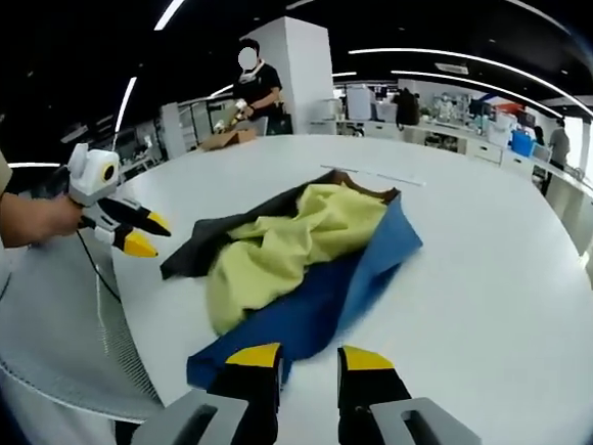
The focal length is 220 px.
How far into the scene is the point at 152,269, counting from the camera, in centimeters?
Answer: Close to 27.9 centimeters.
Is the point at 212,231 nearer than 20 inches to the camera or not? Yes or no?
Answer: Yes
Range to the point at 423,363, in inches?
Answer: It's 4.8 inches away.
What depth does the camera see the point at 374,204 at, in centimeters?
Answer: I'd say 30.3 centimeters.
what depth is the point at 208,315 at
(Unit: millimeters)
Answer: Depth: 197 millimeters.
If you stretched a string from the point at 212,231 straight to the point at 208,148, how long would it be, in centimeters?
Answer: Best guess: 138.3 centimeters.
